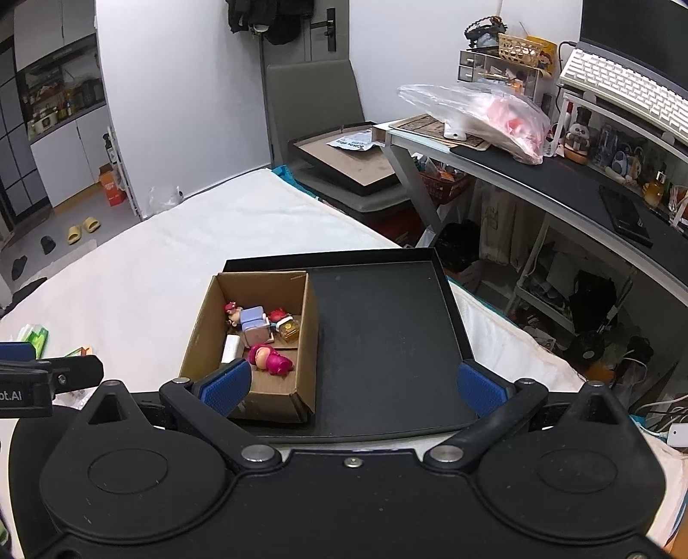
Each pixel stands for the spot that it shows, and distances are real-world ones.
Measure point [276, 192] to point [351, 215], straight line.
That's roughly 8.6 inches.

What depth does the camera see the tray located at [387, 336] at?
I'd say 19.6 inches.

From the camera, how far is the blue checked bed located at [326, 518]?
I can't answer that: there isn't a blue checked bed in the photo.

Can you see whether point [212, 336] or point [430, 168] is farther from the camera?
Point [430, 168], it's more distant.

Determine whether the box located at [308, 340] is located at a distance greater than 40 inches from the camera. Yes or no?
No.

